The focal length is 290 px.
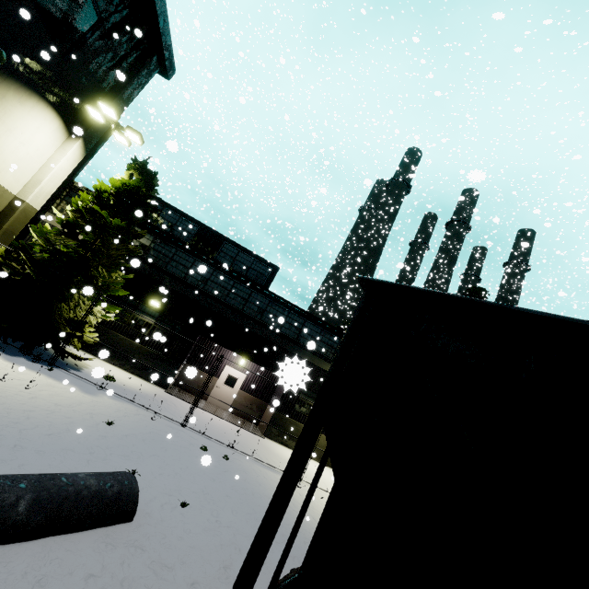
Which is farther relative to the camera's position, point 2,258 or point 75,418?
point 2,258

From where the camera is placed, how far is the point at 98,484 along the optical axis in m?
4.96

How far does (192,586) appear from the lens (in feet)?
15.0

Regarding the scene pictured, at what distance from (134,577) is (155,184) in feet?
49.6

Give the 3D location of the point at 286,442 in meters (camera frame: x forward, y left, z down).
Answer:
(17.39, 0.46, 8.72)

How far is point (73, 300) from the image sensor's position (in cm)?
1213

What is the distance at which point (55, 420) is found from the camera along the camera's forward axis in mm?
7344

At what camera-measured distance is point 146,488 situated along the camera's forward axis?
648 cm

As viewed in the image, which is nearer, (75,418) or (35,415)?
(35,415)

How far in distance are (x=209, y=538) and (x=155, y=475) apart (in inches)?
86.1

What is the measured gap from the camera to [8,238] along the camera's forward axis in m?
12.9

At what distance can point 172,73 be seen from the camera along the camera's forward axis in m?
16.7

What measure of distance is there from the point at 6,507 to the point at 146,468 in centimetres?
376

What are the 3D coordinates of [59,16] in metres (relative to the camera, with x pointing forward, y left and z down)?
(10.69, 8.53, -10.10)

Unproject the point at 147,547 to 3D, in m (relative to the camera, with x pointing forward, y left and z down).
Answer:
(4.88, 2.43, 4.18)

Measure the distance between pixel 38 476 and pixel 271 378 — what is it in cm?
1573

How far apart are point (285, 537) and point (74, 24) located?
1886 centimetres

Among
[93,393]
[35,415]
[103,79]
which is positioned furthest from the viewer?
[103,79]

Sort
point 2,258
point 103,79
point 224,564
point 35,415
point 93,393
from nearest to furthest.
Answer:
point 224,564
point 35,415
point 93,393
point 2,258
point 103,79

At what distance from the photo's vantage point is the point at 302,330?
742 inches

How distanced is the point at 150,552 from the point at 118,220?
11821 millimetres

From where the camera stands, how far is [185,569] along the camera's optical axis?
15.8ft
